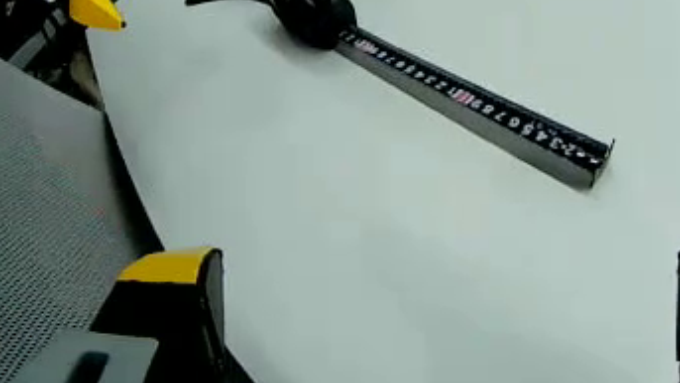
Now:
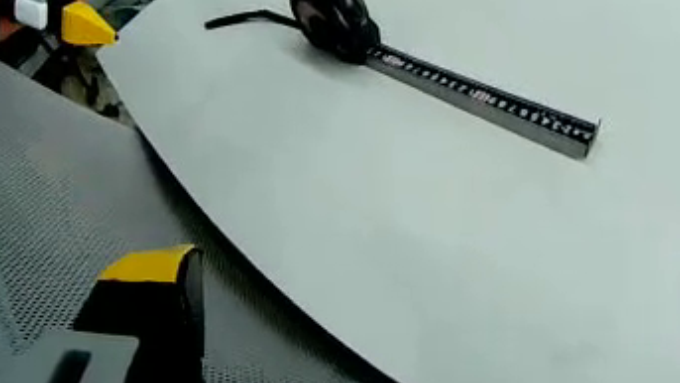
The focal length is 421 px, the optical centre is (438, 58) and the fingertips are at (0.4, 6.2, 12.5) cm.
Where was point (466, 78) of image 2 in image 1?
[446, 72]
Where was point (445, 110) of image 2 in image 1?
[421, 111]
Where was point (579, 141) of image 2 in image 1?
[584, 168]
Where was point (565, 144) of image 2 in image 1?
[566, 170]
